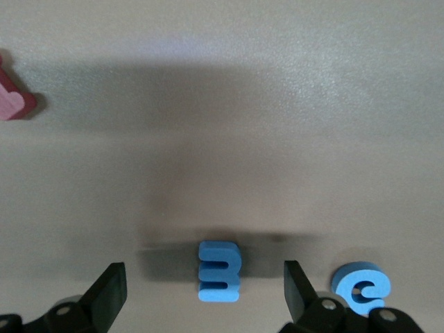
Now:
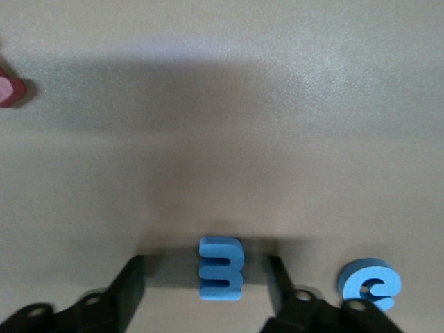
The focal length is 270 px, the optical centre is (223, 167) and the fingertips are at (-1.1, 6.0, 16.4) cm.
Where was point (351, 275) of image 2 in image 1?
[343, 277]
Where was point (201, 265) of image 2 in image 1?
[201, 268]
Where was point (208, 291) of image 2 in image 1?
[207, 292]
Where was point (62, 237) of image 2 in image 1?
[62, 236]
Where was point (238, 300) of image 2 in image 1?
[236, 301]
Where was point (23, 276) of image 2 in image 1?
[24, 271]
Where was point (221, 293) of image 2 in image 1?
[219, 294]
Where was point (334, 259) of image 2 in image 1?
[327, 262]
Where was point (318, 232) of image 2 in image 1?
[311, 236]
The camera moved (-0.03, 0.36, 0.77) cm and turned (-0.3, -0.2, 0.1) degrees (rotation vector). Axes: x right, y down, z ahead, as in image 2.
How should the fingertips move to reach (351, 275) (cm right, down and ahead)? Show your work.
Same point in image 1: (343, 277)
Lens distortion: small
Without the rotation = (343, 277) rotated by (0.3, 0.2, -0.1) degrees = (344, 275)
Parallax in x = 344 - 351 = -7 px, too small to triangulate
Depth: about 14.5 cm
Right of the camera = (x - centre x) * depth / focal length = (351 - 223) * 14.5 / 270 = 6.9 cm
Down from the camera = (y - centre y) * depth / focal length = (275 - 167) * 14.5 / 270 = 5.8 cm
Offset = (right, down, depth) - fingertips = (6.9, 5.8, 14.5) - (-1.1, 6.0, 16.4) = (8.0, -0.2, -1.9) cm
Would closing now pinch that exact spot? no
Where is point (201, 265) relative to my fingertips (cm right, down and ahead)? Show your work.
Same point in image 1: (201, 268)
Lens distortion: small
Without the rotation = (201, 268) rotated by (0.3, 0.2, -0.1) degrees = (202, 266)
Parallax in x = 202 - 201 = 1 px, too small to triangulate
Depth: about 14.3 cm
Right of the camera = (x - centre x) * depth / focal length = (201 - 223) * 14.3 / 270 = -1.2 cm
Down from the camera = (y - centre y) * depth / focal length = (265 - 167) * 14.3 / 270 = 5.2 cm
Offset = (right, down, depth) - fingertips = (-1.2, 5.2, 14.3) - (-1.1, 6.0, 16.4) = (-0.1, -0.8, -2.1) cm
Would closing now pinch that exact spot? yes
